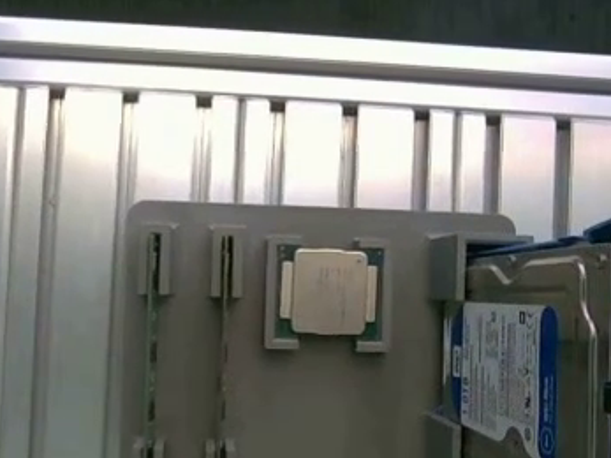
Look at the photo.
Find out if the surface at 222,282 is farther than 800 millimetres from the camera
No
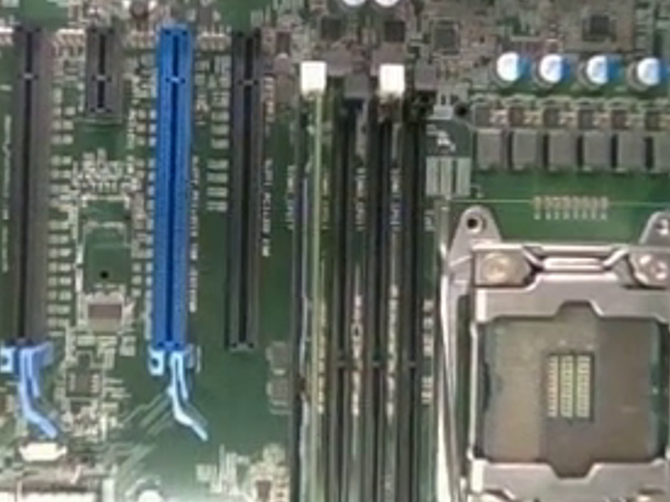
Find out if the surface at 179,332 is farther than 200 millimetres from the camera
Yes
